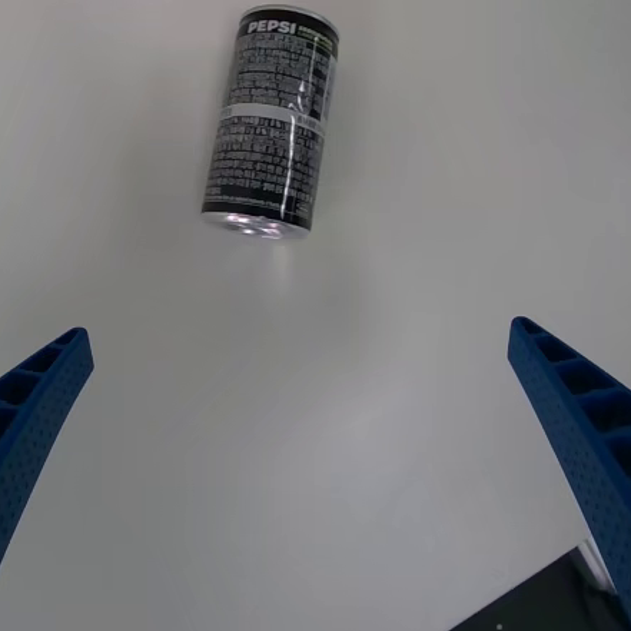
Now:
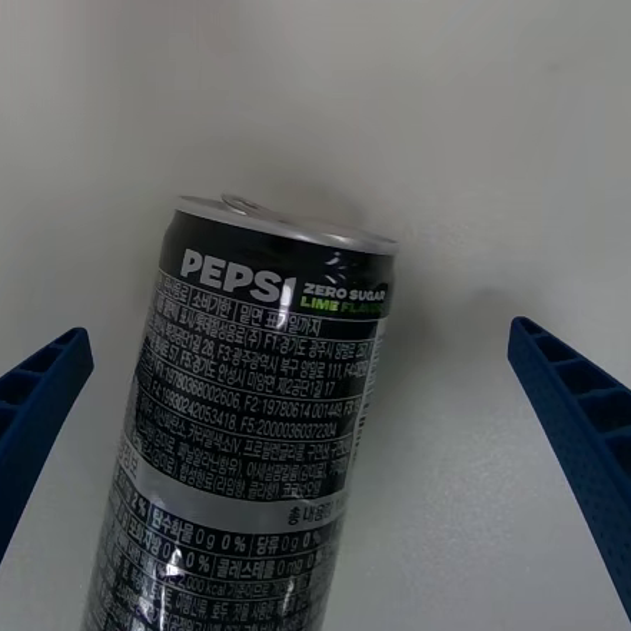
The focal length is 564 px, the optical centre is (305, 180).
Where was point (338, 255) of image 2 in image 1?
[312, 20]
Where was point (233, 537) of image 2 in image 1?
[275, 121]
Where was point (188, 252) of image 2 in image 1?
[251, 23]
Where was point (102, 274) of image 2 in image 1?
[198, 79]
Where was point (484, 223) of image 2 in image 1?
[382, 47]
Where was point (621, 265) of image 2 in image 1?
[449, 61]
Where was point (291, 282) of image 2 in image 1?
[294, 25]
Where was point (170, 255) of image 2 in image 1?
[242, 30]
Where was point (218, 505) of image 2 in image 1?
[268, 108]
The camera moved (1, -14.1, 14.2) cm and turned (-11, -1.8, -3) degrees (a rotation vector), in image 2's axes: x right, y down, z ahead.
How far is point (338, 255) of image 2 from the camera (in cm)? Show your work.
Match in image 1: (312, 20)
Lens distortion: small
Corrected for the turn = (312, 20) rotated by (11, 1.8, 3) degrees = (343, -104)
Parallax in y = -104 - 255 = -359 px
Pixels from centre = -104 - 180 = -284 px
Depth = (focal length × move down - pixels from centre × move ahead) / parallax = (564 × (-14.1) - (-284) × 14.2) / (-359) = (-7952.4 - (-4032.8)) / (-359) = -3919.6 / (-359) = 10.9 cm
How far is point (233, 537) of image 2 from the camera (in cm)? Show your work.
Match in image 1: (275, 121)
Lens distortion: small
Corrected for the turn = (275, 121) rotated by (11, 1.8, 3) degrees = (298, 7)
Parallax in y = 7 - 537 = -530 px
Pixels from centre = 7 - 180 = -173 px
Depth = (focal length × move down - pixels from centre × move ahead) / parallax = (564 × (-14.1) - (-173) × 14.2) / (-530) = (-7952.4 - (-2456.6)) / (-530) = -5495.8 / (-530) = 10.4 cm
